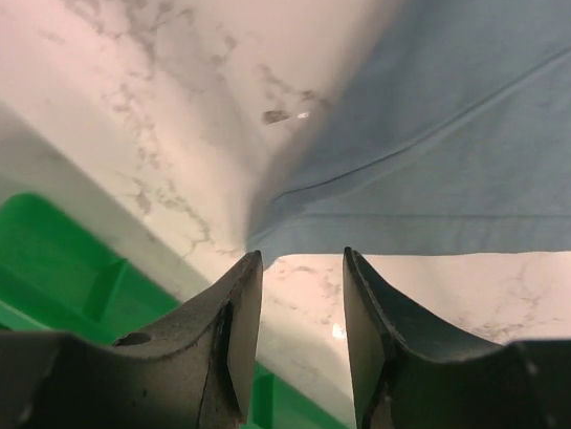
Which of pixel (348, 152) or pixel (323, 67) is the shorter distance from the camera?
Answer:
Pixel (323, 67)
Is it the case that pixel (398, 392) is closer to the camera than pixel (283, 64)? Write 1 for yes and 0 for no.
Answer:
1
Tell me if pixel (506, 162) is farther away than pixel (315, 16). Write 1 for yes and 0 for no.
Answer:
1
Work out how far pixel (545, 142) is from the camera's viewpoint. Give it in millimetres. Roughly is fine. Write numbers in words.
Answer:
One hundred seventy-two millimetres
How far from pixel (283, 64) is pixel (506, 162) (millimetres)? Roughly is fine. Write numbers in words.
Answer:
One hundred nine millimetres
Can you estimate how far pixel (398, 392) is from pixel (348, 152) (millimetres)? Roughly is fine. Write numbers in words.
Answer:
One hundred twenty-four millimetres
